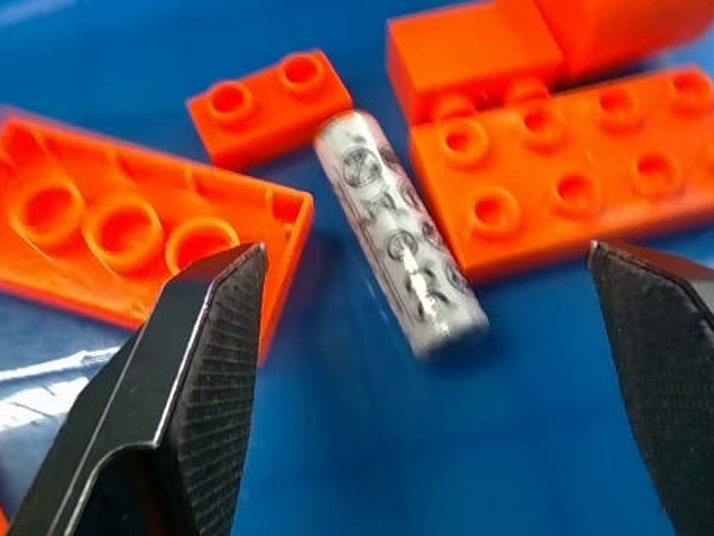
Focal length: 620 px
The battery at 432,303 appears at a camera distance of 109 millimeters.
